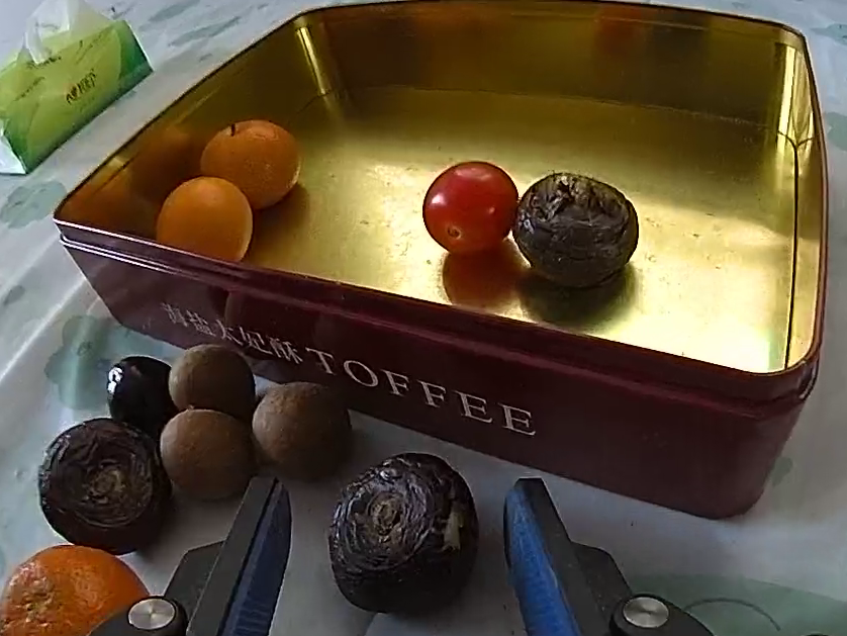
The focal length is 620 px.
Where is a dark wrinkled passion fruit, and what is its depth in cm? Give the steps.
Location: (406, 522)
Edges: (328, 533), (478, 533)
Apparent size = 478 - 328 = 150 px
Actual size ~ 3.1 cm
Depth = focal length * actual size / apparent size = 620 * 3.1 / 150 = 12.8 cm
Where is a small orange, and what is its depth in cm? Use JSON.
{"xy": [204, 215], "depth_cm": 20.9}
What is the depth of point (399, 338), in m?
0.133
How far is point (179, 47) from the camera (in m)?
0.467
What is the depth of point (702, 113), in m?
0.226
